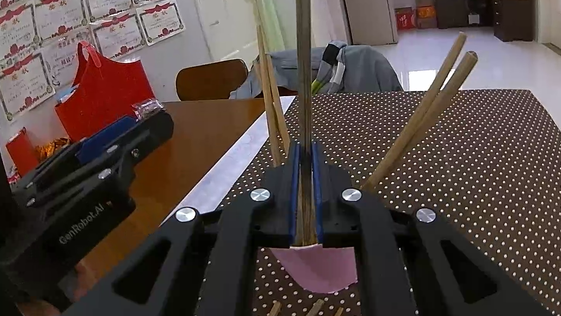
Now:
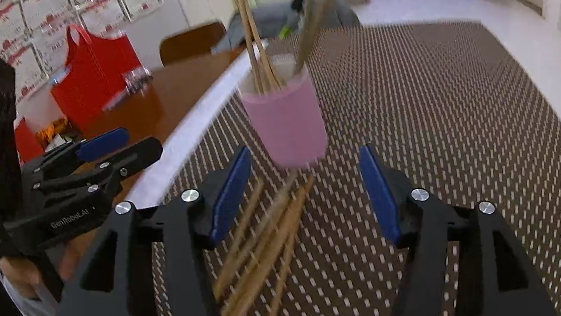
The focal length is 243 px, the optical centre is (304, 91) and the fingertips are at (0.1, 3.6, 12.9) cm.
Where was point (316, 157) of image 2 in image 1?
[347, 286]
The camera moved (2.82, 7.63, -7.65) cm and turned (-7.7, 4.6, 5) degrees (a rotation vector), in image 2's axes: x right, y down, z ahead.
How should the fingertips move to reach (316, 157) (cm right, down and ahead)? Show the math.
Same point in image 1: (347, 286)
Lens distortion: too large to triangulate
Depth ~ 26.7 cm
Right of the camera ~ 1.3 cm
Down from the camera ~ 7.5 cm
From the fingertips = (right, down, depth) - fingertips = (1.3, 7.5, 26.7) - (0.1, 3.6, 12.9) = (1.2, 3.9, 13.8) cm
If I closed now, would that point be between the fingertips? no
